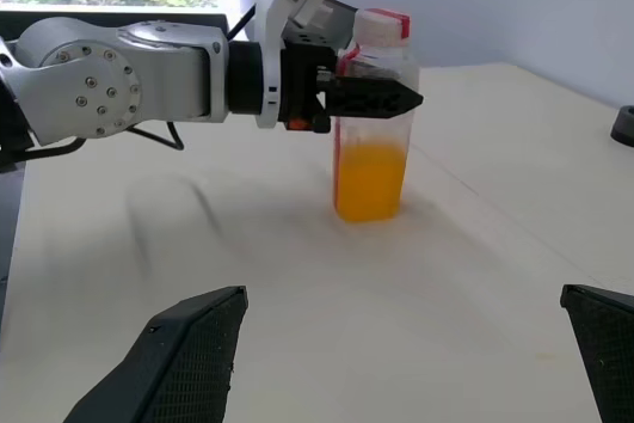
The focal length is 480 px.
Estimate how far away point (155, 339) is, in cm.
7.2
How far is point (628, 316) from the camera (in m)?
0.080
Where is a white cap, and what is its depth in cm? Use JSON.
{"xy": [383, 29], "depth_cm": 31.6}
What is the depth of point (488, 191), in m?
0.464
